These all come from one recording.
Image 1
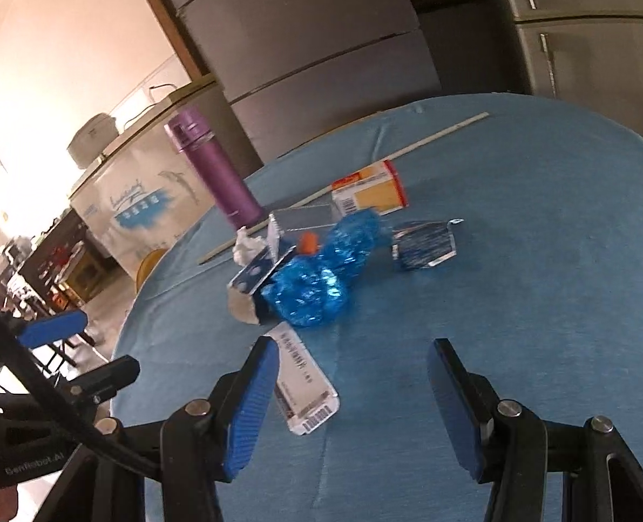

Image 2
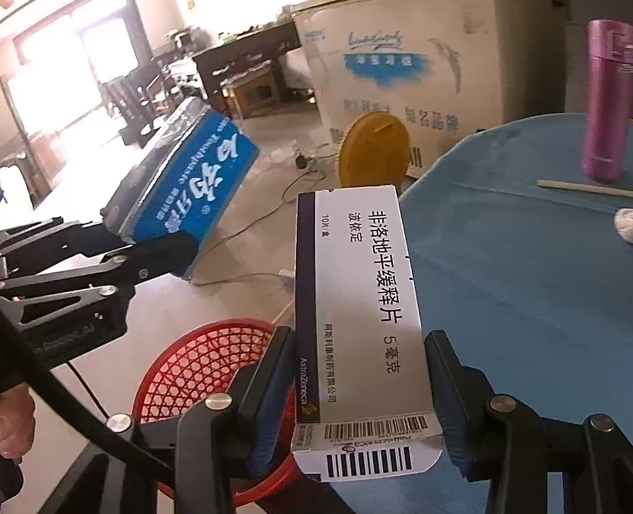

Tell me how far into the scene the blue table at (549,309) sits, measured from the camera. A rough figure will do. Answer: 26cm
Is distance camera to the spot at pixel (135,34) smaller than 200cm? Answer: no
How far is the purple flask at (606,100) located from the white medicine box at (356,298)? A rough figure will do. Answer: 43cm
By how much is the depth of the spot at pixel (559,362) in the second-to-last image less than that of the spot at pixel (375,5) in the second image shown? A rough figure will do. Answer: 84cm
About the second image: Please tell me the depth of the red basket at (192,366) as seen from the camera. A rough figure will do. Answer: 44cm
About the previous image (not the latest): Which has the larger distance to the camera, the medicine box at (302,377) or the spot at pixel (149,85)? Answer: the spot at pixel (149,85)
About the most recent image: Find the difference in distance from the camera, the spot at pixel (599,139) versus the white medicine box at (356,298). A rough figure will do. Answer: 20cm
